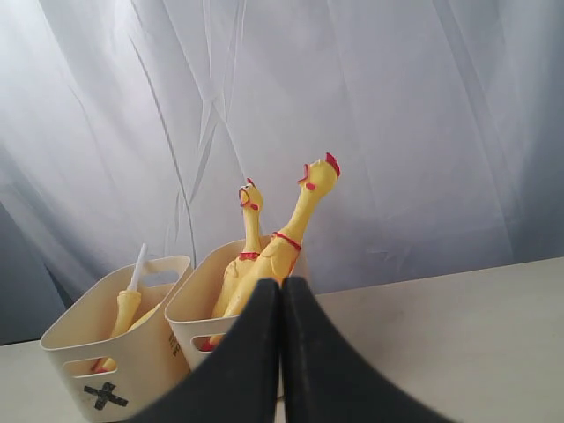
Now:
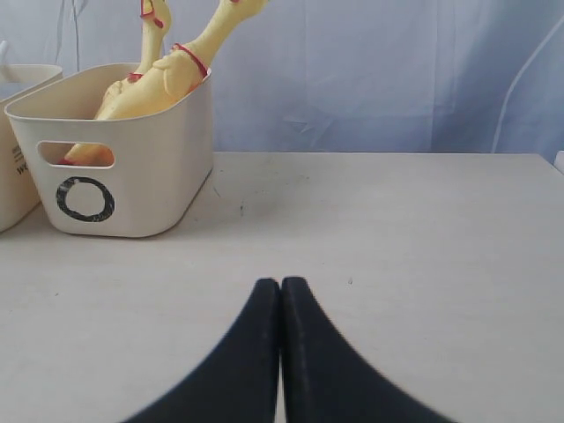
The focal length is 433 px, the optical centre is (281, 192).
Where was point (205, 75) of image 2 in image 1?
[299, 249]
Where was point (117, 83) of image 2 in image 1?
[232, 262]
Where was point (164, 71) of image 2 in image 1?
[270, 258]
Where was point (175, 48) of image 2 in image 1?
[275, 236]
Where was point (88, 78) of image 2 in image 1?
[210, 263]
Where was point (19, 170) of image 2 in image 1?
[174, 353]
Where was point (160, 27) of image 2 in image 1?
[256, 209]
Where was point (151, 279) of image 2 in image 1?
out of view
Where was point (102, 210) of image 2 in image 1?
hidden
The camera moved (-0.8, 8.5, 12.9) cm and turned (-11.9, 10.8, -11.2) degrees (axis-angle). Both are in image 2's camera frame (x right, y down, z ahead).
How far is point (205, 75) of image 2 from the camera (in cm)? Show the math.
In image 1: (299, 249)
Lens distortion: small
Without the rotation = (299, 249) rotated by (11.9, -10.8, 11.2) degrees = (215, 153)
Disparity in y = 153 - 75 = 78 px
Pixels from centre = 153 - 192 = -39 px
Depth = (focal length * move down - pixels from centre * move ahead) / disparity = (433 * 8.5 - (-39) * 12.9) / 78 = (3680.5 - (-503.1)) / 78 = 4183.6 / 78 = 53.6 cm
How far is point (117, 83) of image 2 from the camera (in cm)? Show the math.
In image 1: (232, 262)
Lens distortion: small
Without the rotation = (232, 262) rotated by (11.9, -10.8, 11.2) degrees = (143, 153)
Disparity in y = 153 - 83 = 70 px
Pixels from centre = 153 - 192 = -39 px
Depth = (focal length * move down - pixels from centre * move ahead) / disparity = (433 * 8.5 - (-39) * 12.9) / 70 = (3680.5 - (-503.1)) / 70 = 4183.6 / 70 = 59.8 cm
